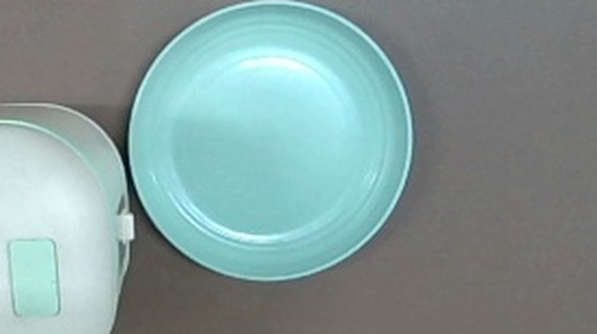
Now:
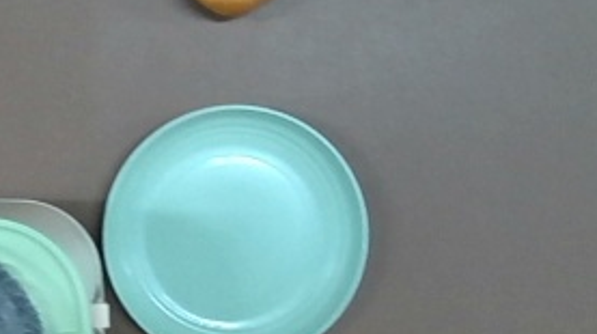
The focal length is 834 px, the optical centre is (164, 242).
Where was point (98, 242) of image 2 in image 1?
[123, 150]
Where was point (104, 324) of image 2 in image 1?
[129, 236]
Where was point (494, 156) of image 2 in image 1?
[553, 57]
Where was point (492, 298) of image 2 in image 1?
[542, 212]
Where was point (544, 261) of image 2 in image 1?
out of view
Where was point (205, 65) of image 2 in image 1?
out of view
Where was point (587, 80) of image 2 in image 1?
out of view
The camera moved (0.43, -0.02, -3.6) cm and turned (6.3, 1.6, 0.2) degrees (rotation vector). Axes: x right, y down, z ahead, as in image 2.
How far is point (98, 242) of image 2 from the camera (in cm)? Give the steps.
In image 1: (123, 150)
Lens distortion: small
With the camera's turn undone = (123, 150) rotated by (-6.3, -1.6, -0.2) degrees = (100, 242)
Shift in x = 100 - 98 = 2 px, too small to triangulate
Depth ≈ 65.6 cm
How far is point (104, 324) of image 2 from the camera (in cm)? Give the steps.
In image 1: (129, 236)
Lens distortion: small
With the camera's turn undone = (129, 236) rotated by (-6.3, -1.6, -0.2) degrees = (106, 328)
Shift in y = 328 - 324 = 4 px, too small to triangulate
Depth ≈ 58.7 cm
